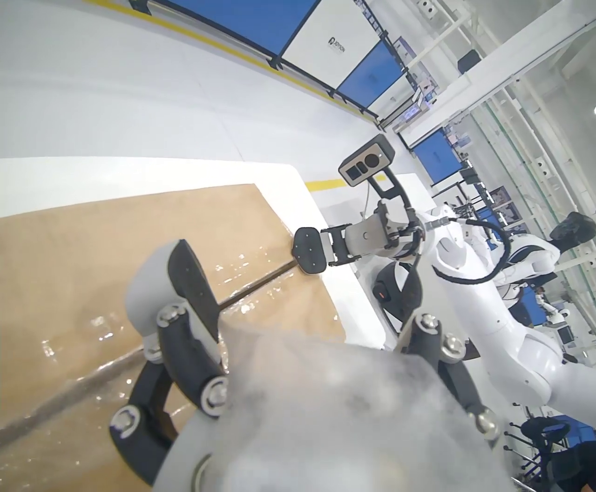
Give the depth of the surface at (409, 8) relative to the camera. 427 centimeters
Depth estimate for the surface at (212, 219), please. 23 centimeters
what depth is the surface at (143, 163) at 37 centimeters
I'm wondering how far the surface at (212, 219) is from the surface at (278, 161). 179 centimeters
